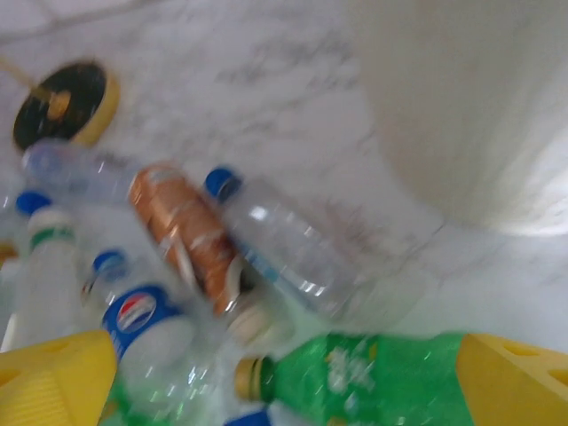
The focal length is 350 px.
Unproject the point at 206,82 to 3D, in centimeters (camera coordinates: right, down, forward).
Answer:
(-9.0, -15.5, 40.4)

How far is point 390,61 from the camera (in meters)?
0.152

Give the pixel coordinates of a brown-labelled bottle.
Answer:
[186, 235]

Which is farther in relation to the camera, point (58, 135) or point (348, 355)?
point (58, 135)

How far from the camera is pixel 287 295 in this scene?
279 millimetres

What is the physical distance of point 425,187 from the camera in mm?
245

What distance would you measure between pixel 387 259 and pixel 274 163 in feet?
0.450

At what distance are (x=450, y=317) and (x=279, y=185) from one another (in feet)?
0.571

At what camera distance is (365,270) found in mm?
268

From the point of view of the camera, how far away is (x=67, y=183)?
14.21 inches

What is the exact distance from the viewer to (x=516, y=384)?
0.233 ft

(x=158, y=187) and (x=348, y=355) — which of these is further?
(x=158, y=187)

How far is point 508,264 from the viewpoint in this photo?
23.9 cm

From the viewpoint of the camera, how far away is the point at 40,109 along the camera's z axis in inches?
17.94

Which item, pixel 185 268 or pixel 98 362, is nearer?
pixel 98 362

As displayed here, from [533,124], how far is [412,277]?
0.153m

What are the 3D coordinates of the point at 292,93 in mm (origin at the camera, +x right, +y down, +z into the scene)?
(9, -125, 358)

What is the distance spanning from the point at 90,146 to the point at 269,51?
0.803 feet
